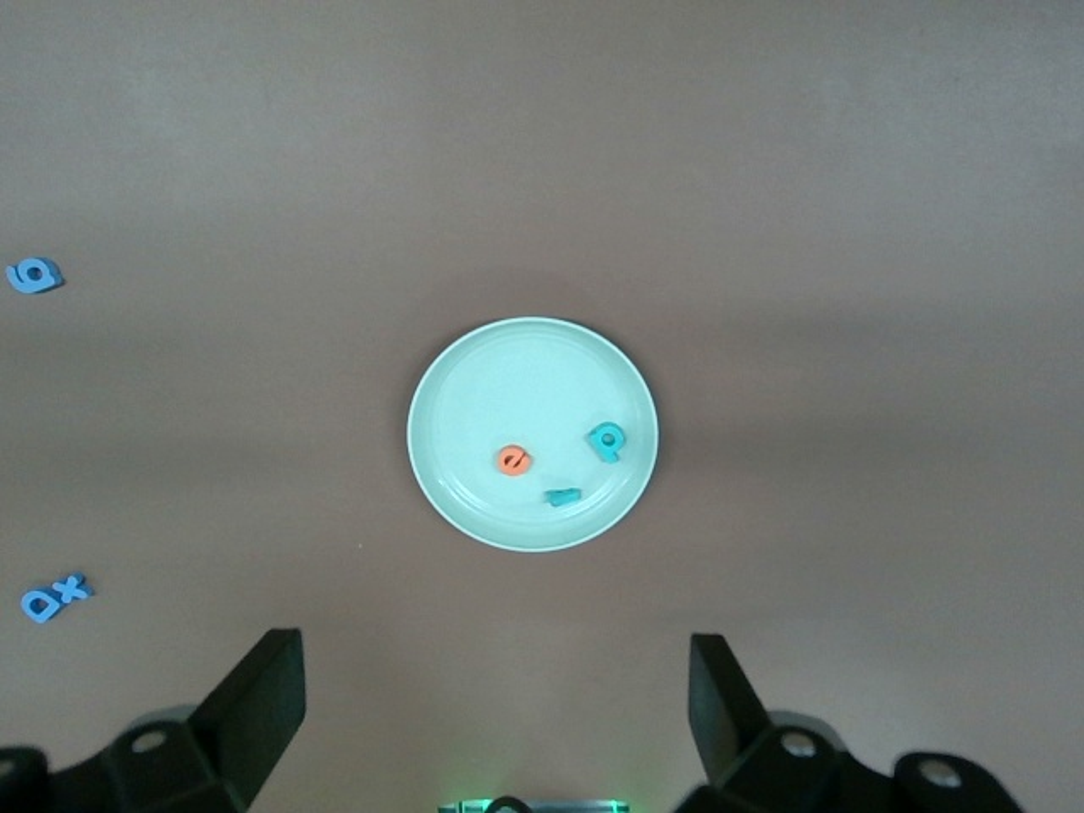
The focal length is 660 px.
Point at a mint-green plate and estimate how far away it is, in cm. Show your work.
Position in the image: (532, 381)
Opposite edges: (409, 434), (658, 434)
Size in the image = 658 - 409 = 249 px
Actual size ≈ 19.8 cm
Depth = focal length × actual size / size in the image = 660 × 19.8 / 249 = 52.5 cm
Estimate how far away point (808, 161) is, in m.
0.480
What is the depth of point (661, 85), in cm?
46.4
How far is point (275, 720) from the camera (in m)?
0.135
